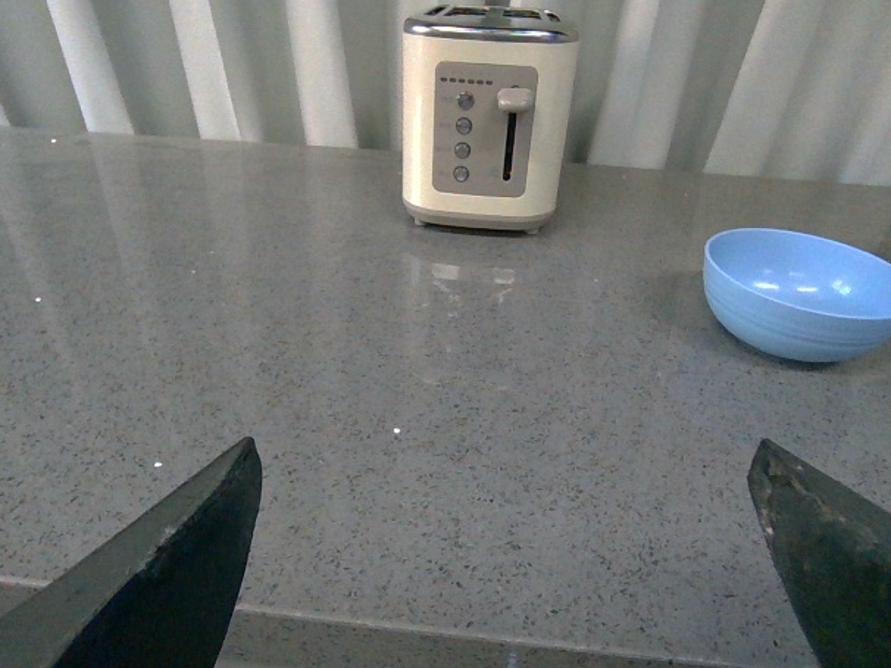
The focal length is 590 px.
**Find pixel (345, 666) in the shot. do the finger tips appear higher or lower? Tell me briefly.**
In the shot, the finger tips appear higher than pixel (345, 666).

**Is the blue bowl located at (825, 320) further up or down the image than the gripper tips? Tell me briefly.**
In the image, the blue bowl located at (825, 320) appears further up.

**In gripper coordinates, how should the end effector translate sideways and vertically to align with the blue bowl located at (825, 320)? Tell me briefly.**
You'd move 21.7 cm right and 9.5 cm down.

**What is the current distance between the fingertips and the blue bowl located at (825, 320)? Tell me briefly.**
Roughly 32.8 cm.

